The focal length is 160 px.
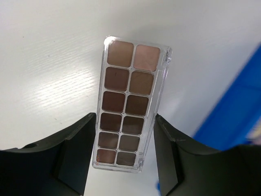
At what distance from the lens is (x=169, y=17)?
9.45 inches

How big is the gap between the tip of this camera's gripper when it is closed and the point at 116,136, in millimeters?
21

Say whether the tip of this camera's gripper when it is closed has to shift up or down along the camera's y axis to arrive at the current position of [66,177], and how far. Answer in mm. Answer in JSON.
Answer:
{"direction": "down", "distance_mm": 23}

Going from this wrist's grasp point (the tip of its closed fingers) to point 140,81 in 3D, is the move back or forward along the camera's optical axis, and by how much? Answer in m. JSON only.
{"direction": "back", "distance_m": 0.018}

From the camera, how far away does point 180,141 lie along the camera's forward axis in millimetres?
82

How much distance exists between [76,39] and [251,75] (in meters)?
0.276

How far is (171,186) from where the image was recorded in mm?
83

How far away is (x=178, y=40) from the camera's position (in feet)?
0.820

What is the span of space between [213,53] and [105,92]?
21.3 cm

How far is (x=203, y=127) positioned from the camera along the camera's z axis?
286 millimetres

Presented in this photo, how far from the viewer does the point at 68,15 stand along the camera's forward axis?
8.89 inches

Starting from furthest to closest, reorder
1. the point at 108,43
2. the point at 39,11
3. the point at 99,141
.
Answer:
the point at 39,11, the point at 99,141, the point at 108,43

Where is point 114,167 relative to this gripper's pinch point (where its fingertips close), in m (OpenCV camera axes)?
(-0.010, 0.054, 0.017)

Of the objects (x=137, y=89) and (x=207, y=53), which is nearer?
(x=137, y=89)

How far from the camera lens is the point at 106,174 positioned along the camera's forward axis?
0.981 ft

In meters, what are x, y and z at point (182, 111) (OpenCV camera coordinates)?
(0.092, 0.022, 0.282)

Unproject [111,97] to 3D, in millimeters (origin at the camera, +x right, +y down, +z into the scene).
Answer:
(-17, -2, 137)

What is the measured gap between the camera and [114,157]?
0.162 metres

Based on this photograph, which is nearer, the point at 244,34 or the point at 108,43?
the point at 108,43

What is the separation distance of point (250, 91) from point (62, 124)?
0.299 m

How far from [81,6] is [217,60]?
22.9 cm

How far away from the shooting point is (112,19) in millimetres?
233

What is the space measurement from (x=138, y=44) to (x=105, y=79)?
0.038 meters

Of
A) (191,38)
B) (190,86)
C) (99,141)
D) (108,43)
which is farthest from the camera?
(190,86)

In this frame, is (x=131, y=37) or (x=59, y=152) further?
(x=131, y=37)

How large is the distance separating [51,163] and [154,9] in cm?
24.2

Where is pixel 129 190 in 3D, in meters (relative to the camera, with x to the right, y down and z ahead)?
(-0.002, 0.178, 0.314)
